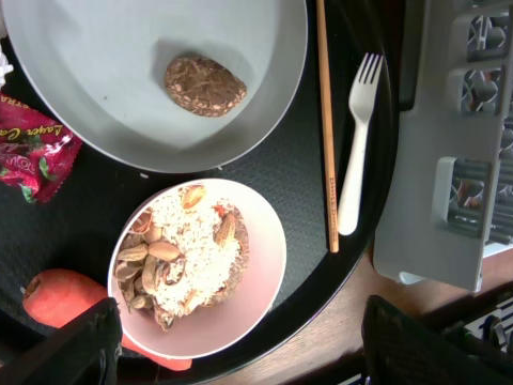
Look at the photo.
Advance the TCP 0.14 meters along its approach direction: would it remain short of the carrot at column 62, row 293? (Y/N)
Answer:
N
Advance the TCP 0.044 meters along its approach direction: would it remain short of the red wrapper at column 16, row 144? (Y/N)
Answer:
Y
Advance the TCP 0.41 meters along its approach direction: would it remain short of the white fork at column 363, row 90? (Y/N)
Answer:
N
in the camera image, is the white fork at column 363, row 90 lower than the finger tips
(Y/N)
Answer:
N
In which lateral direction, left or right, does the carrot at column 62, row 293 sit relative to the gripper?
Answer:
left
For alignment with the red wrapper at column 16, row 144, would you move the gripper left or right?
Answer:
left
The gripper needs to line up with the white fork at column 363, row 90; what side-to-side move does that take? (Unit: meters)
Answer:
0.104 meters to the right
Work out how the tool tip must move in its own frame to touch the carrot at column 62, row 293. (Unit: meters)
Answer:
0.104 meters to the left, 0.067 meters down, 0.081 meters forward
